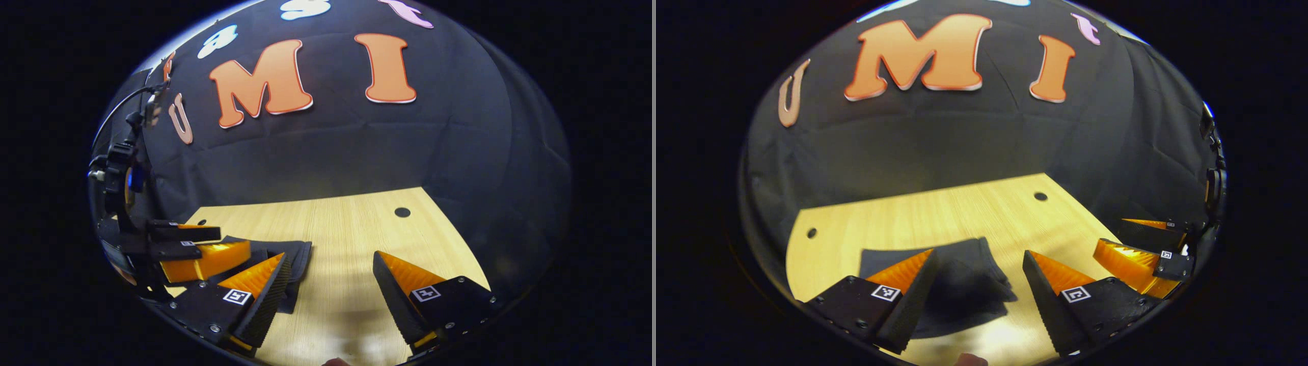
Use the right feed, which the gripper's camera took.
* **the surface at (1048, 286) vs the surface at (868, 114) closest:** the surface at (1048, 286)
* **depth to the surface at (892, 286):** 7.3 cm
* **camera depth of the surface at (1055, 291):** 7.3 cm
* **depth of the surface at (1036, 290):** 9.5 cm
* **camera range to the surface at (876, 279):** 7.5 cm
